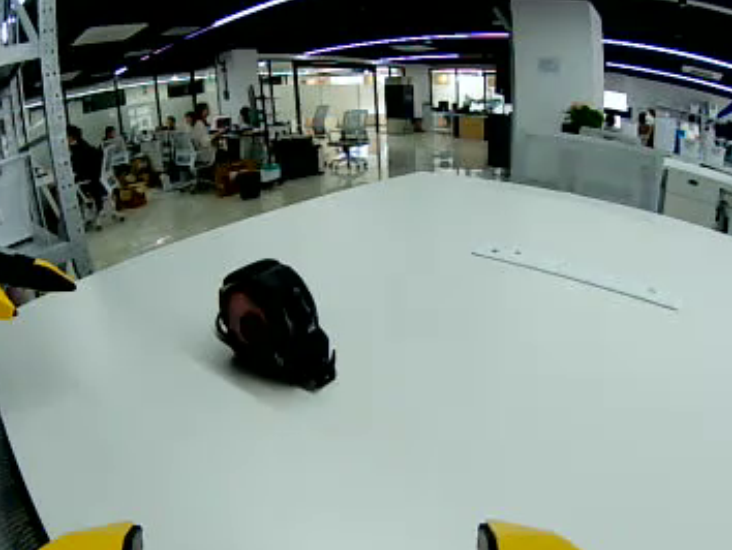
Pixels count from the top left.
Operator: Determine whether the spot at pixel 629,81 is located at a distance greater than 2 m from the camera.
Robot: Yes.
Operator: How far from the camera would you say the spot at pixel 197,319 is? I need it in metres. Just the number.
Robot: 0.437
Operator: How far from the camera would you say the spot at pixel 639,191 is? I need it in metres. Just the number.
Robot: 0.948
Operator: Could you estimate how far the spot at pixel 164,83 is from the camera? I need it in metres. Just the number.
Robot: 5.015
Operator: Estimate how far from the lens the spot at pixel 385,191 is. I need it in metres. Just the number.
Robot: 1.004
